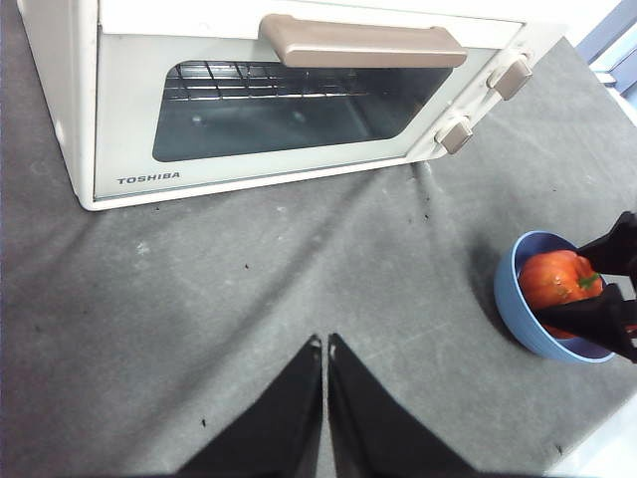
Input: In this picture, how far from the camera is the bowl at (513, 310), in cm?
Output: Approximately 42.1 cm
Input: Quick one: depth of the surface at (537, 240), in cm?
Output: Approximately 47.6 cm
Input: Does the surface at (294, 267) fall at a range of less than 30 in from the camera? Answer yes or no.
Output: Yes
